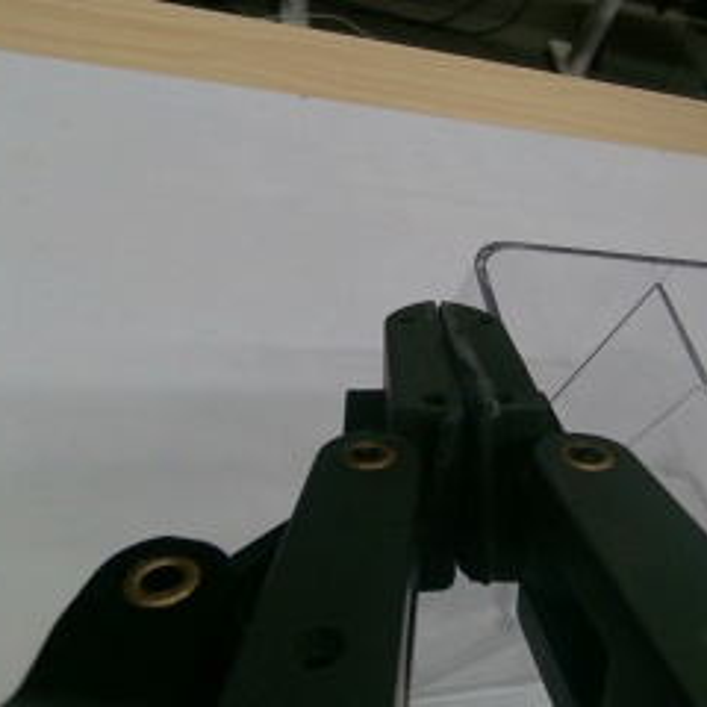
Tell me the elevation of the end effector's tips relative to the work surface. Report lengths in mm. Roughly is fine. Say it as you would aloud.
eighty-five millimetres

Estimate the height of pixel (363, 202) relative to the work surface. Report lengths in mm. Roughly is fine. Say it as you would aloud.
zero millimetres

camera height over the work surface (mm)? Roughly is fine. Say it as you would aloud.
one hundred seventy-five millimetres

